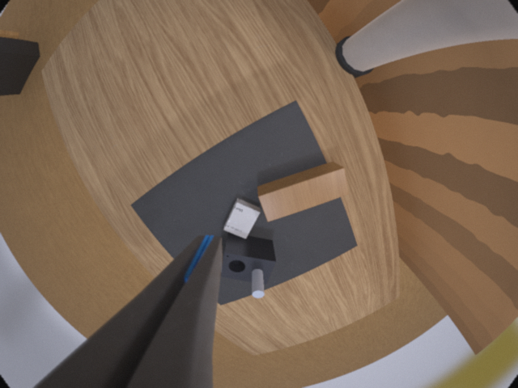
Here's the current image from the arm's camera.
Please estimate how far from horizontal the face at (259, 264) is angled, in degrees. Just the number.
1
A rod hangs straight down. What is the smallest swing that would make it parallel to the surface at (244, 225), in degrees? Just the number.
90
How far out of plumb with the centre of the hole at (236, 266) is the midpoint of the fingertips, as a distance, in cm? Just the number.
20.2
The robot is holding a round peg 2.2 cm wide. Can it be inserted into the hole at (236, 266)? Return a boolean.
True
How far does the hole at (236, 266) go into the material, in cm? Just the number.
2.6
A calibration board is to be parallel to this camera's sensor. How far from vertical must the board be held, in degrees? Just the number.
69
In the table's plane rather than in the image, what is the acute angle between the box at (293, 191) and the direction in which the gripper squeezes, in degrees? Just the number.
21
